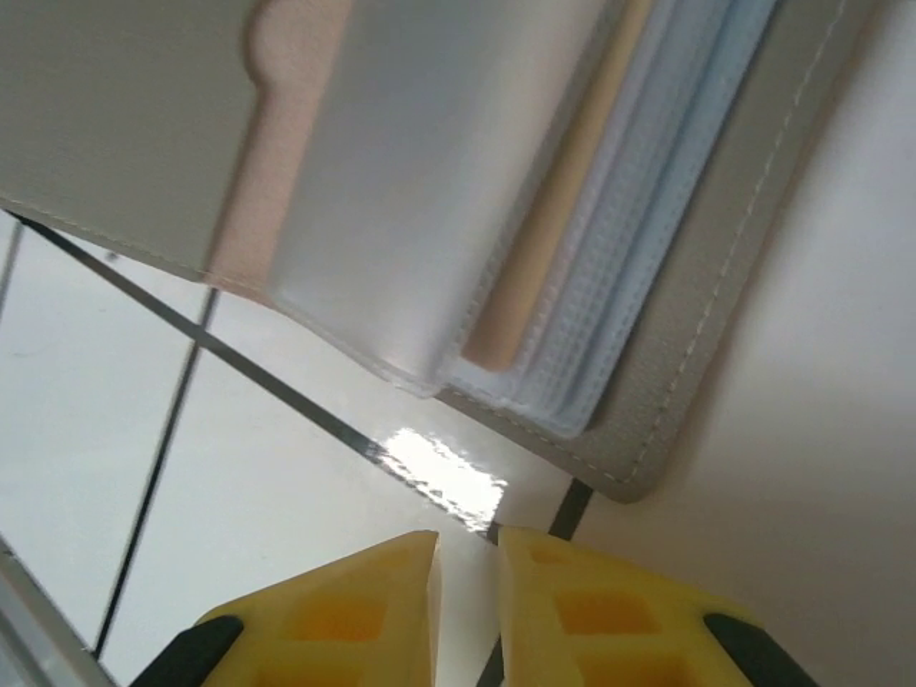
**Which side of the jaws is the card holder at pixel [744, 258] on in the picture, left or right?**
Right

**In this image, would the tan credit card at pixel [525, 272] be right or left of the card holder at pixel [744, 258]?**
Left

**Will moving the gripper forward by 2.8 centimeters overshoot the card holder at pixel [744, 258] at the fingertips? (Y/N)**
Y

